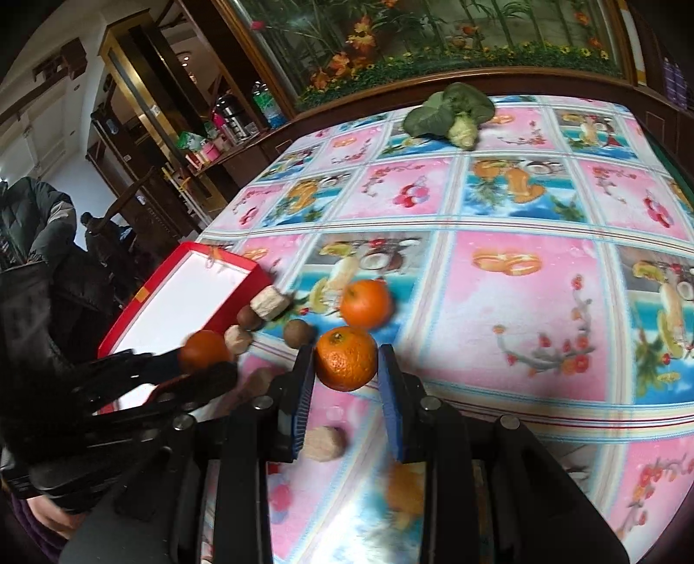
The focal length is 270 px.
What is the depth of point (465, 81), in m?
0.761
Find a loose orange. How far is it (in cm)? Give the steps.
Location: (367, 303)
Endpoints: (338, 306), (394, 304)
Size in the image = sqrt((394 - 338)^2 + (306 - 304)^2) = 56 px
Real size ≈ 3.7 cm
Distance from the camera = focal length * real size / size in the image = 270 * 3.7 / 56 = 17.8 cm
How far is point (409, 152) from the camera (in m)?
0.344
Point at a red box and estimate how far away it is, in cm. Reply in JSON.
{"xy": [161, 278], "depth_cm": 38.6}
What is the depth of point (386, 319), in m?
0.174
